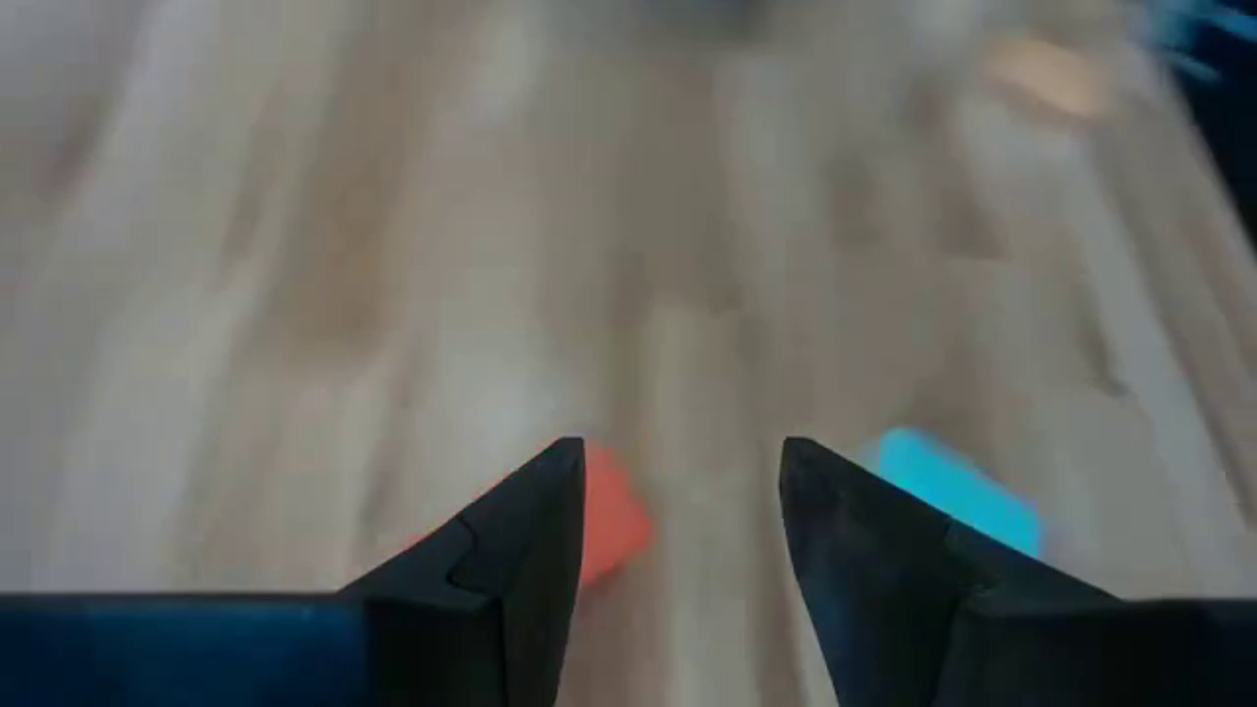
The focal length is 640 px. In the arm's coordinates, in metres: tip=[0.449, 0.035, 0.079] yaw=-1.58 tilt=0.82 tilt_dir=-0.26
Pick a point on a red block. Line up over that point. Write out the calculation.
Red block: pixel (613, 521)
Spot straight below the gripper: (589, 548)
Gap right in the picture ≈ 0.007 m
Gap up in the picture ≈ 0.008 m
Picture right, in the arm's axes = (cos(yaw), sin(yaw)) = (cos(-1.58), sin(-1.58)) = (-0.009, -1.000)
Picture up, in the arm's axes = (-sin(yaw), cos(yaw)) = (1.000, -0.009)
Move = gap right × picture right + gap up × picture up = 0.007 × (-0.009, -1.000) + 0.008 × (1.000, -0.009) = (0.008, -0.007) m
New position = tip + move = (0.449, 0.035) + (0.008, -0.007) = (0.457, 0.028) m
Distance to move = √(0.008² + (-0.007)²) = 0.011 m
Lined up to begin with (within 0.02 m)? 0.011 < 0.02, so yes
